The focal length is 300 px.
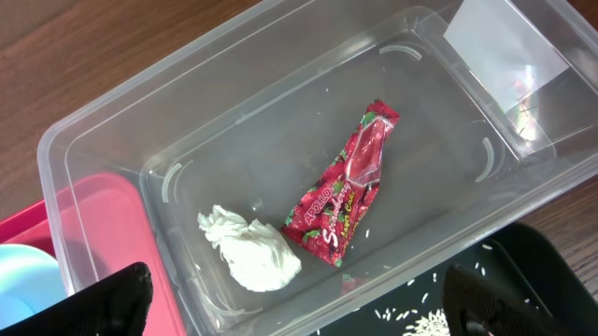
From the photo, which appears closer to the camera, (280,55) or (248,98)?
(280,55)

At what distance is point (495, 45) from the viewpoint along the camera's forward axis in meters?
0.209

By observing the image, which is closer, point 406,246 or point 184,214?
point 406,246

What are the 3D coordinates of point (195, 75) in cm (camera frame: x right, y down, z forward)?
(-7.2, -6.6, 21.5)

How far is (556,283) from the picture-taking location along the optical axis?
21.0 centimetres

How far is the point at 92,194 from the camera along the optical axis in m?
0.211

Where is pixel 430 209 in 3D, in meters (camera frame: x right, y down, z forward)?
(0.108, 0.034, 0.244)

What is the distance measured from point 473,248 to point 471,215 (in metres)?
0.026

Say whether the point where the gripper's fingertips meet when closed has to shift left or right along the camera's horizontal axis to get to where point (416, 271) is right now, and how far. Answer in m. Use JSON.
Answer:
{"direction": "right", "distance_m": 0.058}

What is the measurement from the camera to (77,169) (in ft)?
0.681

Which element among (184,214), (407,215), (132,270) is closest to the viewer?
(132,270)

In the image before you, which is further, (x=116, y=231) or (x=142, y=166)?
(x=142, y=166)

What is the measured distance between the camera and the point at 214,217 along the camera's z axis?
0.802 ft

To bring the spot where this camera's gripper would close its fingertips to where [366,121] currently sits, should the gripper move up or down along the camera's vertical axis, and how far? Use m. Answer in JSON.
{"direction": "up", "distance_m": 0.072}

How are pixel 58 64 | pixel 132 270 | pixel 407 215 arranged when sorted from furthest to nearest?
pixel 58 64 > pixel 407 215 > pixel 132 270

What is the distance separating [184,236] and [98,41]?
25.5 centimetres

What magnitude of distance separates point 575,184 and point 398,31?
0.197 m

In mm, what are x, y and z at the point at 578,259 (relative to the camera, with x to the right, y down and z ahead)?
(210, 69, 224)

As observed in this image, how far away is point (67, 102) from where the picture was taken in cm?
33.0

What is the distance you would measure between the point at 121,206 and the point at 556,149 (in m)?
0.336

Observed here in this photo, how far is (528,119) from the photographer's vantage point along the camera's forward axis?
222 mm

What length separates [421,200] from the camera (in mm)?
247

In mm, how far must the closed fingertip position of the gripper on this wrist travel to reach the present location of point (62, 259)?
154

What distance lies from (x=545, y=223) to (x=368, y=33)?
8.51 inches

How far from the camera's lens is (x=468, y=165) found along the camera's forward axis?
0.248 m

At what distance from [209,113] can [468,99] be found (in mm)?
226

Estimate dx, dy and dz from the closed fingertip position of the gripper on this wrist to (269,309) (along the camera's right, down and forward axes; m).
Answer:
(-0.021, 0.079, 0.147)
